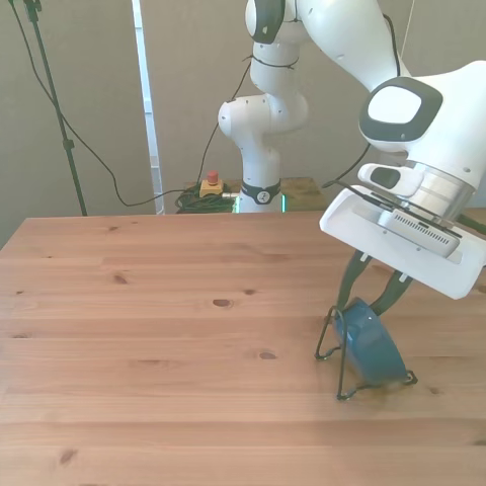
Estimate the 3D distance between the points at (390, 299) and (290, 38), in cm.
55.2
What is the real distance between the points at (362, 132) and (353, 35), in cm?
18.6
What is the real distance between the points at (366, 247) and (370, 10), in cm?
36.8
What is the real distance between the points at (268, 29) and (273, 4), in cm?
4.4
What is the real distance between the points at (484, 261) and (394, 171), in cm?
15.1
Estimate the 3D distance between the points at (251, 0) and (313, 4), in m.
0.171
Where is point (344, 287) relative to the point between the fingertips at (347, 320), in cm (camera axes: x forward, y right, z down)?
-1.5, -1.0, -4.8
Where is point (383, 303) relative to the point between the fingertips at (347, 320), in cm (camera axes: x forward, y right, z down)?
-2.7, 3.6, -2.8
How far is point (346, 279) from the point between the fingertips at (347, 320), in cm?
6.0
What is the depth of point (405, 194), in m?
0.470
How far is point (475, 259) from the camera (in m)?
0.474
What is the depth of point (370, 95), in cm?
53.1
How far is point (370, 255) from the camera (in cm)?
51.6
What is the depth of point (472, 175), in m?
0.449
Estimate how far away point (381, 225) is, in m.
0.501
